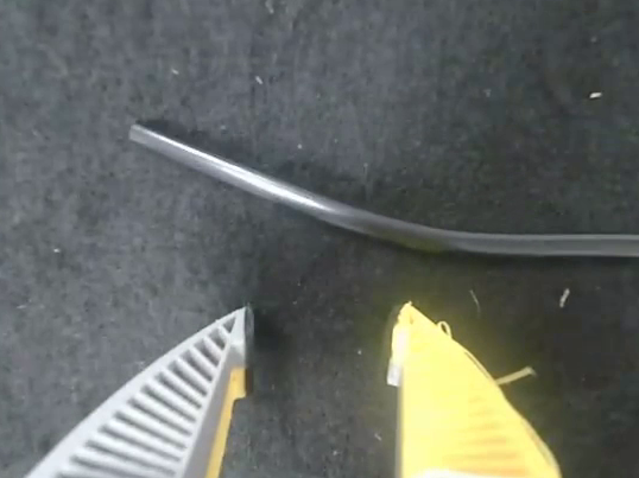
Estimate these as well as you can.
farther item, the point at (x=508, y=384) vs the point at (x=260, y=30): The point at (x=508, y=384)
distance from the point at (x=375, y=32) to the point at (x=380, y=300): 6 cm
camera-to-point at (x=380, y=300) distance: 13 cm
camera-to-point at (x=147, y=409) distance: 9 cm
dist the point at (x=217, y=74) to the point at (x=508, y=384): 10 cm
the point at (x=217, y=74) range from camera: 12 cm
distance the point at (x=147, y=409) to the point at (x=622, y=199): 11 cm
